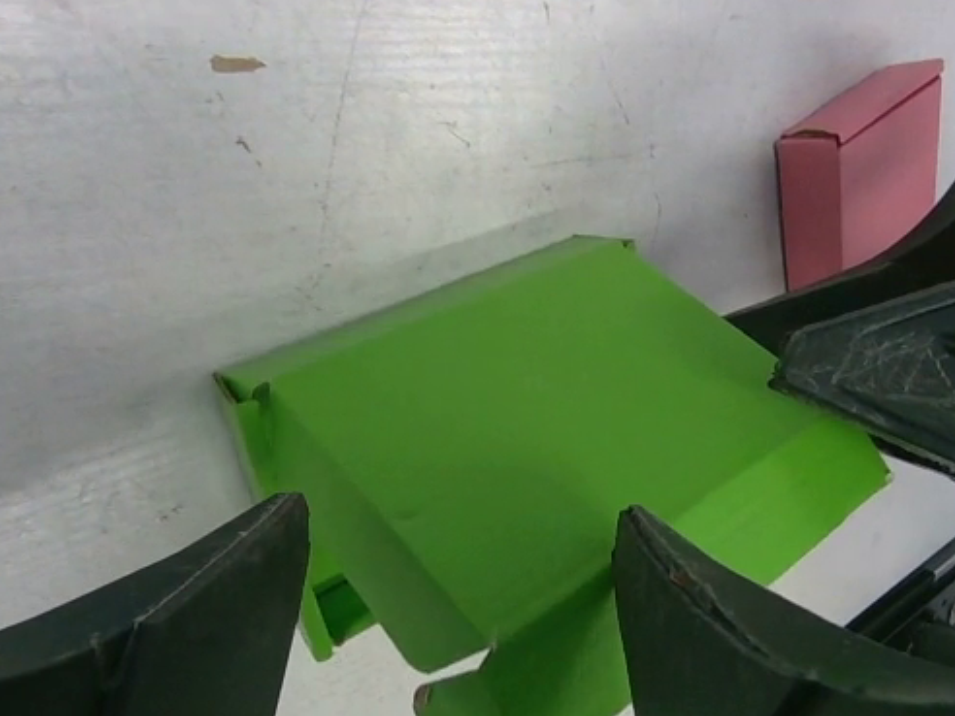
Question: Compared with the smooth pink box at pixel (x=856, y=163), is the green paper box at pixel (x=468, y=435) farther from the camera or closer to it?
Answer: closer

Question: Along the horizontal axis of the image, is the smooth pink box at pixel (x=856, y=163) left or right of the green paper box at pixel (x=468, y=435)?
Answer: right

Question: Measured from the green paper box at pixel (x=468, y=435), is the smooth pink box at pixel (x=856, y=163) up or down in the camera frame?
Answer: up

